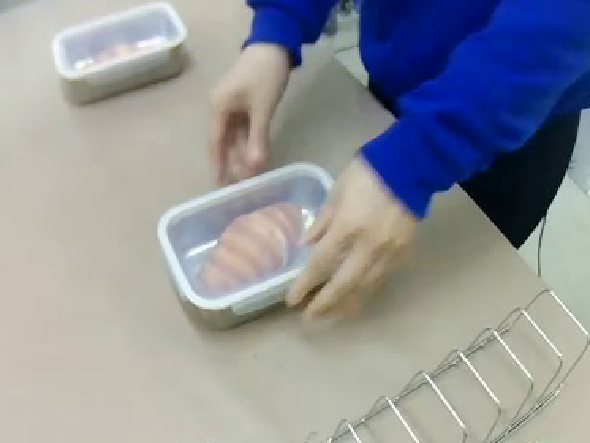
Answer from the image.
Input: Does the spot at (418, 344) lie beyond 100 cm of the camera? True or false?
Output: false
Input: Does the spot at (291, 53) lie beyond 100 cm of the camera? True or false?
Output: false
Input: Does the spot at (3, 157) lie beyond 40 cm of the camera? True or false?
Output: true
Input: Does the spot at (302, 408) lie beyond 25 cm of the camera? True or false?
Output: true
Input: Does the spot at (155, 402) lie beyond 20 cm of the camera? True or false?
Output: true
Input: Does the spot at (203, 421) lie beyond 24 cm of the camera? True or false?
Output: true
